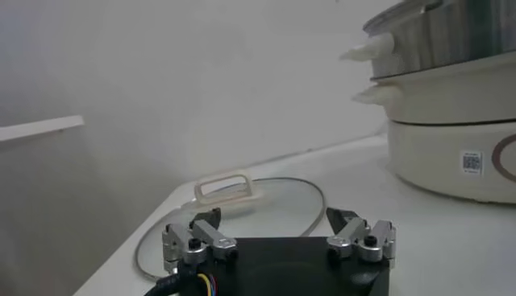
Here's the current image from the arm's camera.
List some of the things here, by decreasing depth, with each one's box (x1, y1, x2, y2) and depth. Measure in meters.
1. glass pot lid: [135, 174, 326, 280]; 0.413 m
2. white bar: [0, 116, 84, 142]; 0.355 m
3. cream electric cooker: [342, 0, 516, 203]; 0.252 m
4. metal steamer pot: [342, 0, 516, 125]; 0.251 m

